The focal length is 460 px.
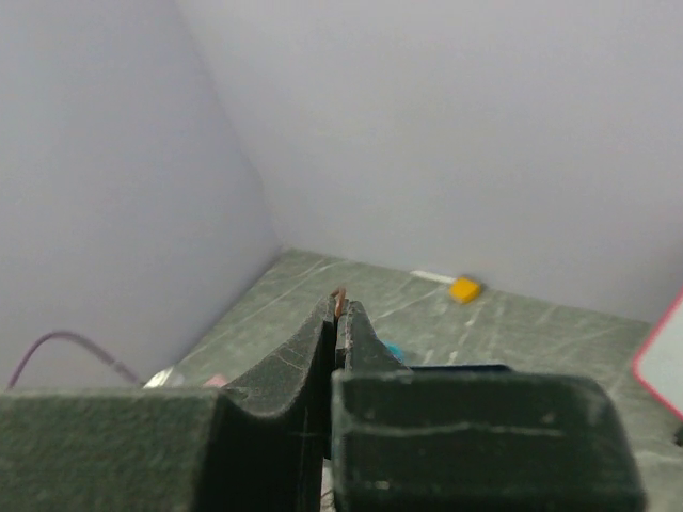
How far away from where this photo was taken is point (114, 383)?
0.86m

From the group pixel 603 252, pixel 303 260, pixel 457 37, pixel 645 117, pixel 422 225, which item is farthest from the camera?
pixel 303 260

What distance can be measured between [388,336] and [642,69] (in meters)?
0.55

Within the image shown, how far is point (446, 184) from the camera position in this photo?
774 millimetres

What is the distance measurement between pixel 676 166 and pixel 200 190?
31.63 inches

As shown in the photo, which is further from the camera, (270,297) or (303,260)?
(303,260)

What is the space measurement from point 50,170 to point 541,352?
81.5 cm

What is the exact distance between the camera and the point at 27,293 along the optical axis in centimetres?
72.0

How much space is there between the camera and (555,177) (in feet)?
2.15

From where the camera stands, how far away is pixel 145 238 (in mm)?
864

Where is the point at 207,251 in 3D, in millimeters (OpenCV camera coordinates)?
(-281, -10, 984)

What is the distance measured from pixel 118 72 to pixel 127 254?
0.31 m

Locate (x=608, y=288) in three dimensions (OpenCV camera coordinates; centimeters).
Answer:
(42.6, 5.2, 71.7)

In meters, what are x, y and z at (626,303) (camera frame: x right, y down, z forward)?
(0.454, 0.076, 0.715)

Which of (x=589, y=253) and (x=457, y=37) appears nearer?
(x=457, y=37)

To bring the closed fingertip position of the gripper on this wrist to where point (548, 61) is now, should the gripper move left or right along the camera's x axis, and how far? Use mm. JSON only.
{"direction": "right", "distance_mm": 259}

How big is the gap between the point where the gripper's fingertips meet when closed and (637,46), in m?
0.55

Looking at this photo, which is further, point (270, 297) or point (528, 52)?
point (270, 297)

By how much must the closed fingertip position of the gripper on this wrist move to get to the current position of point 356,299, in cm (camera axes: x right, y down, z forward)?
(3.2, 6.9, 78.8)

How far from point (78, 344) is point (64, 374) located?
5.3cm

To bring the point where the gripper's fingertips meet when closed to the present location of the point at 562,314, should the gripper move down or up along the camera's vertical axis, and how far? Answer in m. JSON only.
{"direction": "down", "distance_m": 0.080}

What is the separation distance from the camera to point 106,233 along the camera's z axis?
2.638 ft

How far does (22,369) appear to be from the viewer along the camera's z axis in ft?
2.40

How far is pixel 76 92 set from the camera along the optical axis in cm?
73.2

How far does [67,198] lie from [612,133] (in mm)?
802

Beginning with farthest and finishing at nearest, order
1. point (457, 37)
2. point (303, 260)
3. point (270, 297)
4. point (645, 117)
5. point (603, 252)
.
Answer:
1. point (303, 260)
2. point (270, 297)
3. point (603, 252)
4. point (457, 37)
5. point (645, 117)

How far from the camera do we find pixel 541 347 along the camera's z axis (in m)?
0.73
